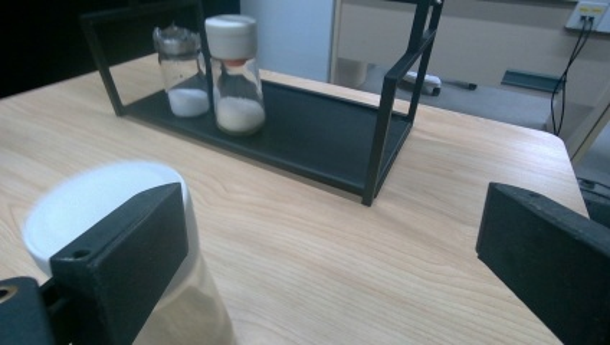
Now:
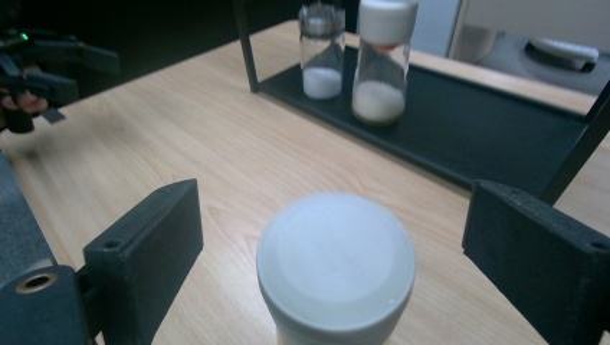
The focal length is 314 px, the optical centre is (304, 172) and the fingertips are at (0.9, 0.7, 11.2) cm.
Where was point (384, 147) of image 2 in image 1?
[248, 154]
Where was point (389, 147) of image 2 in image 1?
[252, 153]
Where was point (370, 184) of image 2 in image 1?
[233, 187]
